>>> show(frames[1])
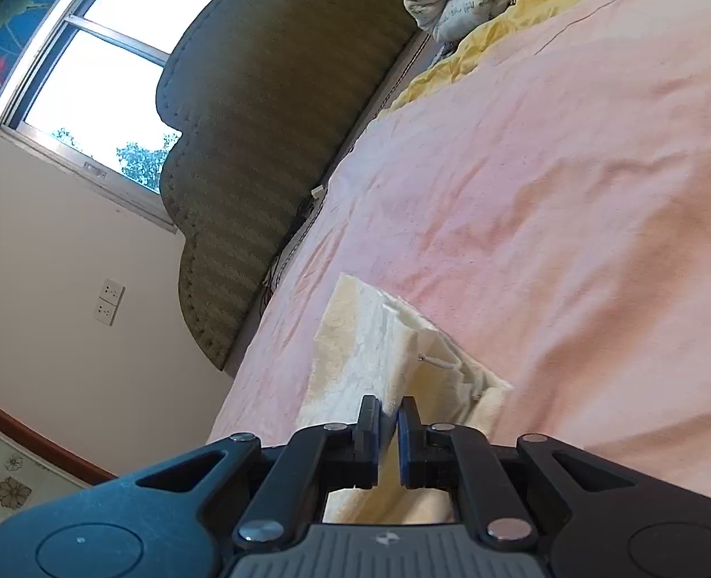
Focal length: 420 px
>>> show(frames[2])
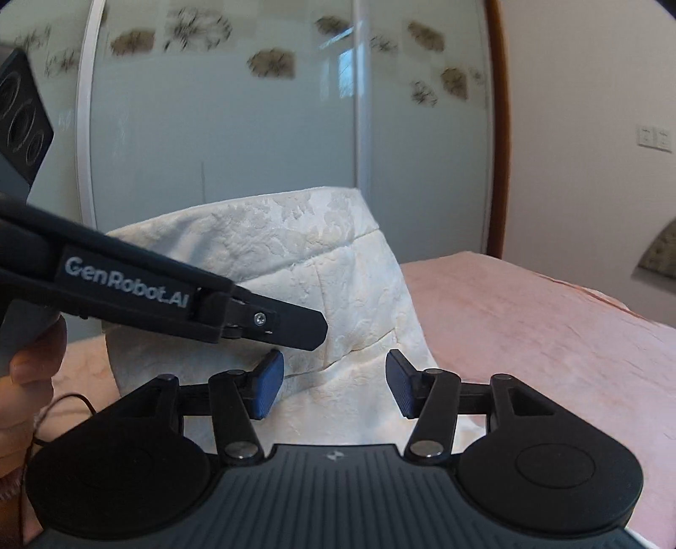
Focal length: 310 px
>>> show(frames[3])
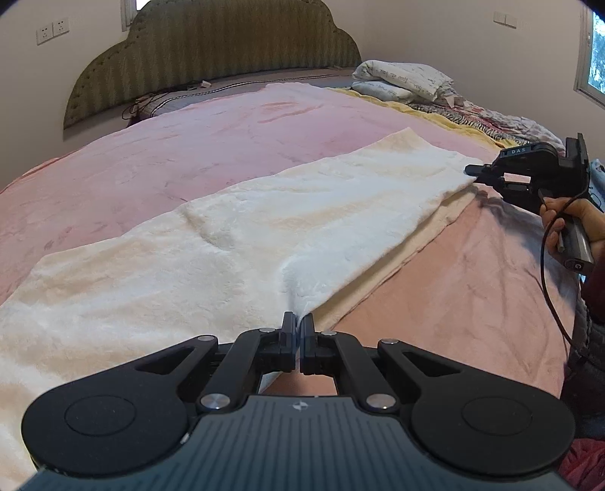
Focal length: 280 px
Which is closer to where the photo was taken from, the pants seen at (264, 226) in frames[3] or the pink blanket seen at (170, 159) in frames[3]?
pants
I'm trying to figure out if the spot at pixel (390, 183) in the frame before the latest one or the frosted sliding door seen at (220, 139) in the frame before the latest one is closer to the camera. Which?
frosted sliding door seen at (220, 139) in the frame before the latest one
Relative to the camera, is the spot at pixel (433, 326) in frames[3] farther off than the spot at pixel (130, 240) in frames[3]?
no
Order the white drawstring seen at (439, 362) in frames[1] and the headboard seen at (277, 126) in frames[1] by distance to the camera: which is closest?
white drawstring
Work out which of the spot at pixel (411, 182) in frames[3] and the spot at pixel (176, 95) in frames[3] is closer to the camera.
spot at pixel (411, 182) in frames[3]
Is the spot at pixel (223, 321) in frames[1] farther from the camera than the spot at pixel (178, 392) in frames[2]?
yes
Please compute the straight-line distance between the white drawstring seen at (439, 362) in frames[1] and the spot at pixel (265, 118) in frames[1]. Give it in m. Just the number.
1.49
